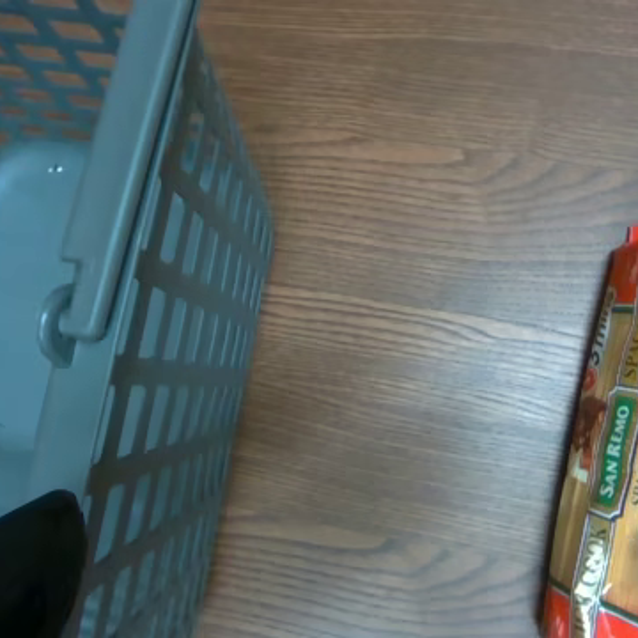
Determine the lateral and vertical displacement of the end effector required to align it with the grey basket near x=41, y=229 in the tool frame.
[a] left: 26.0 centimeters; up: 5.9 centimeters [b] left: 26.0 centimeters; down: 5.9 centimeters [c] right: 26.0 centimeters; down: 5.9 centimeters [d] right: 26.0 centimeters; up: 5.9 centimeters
[b]

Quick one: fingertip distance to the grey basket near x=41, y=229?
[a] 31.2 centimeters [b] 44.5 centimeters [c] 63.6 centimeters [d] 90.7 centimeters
[b]

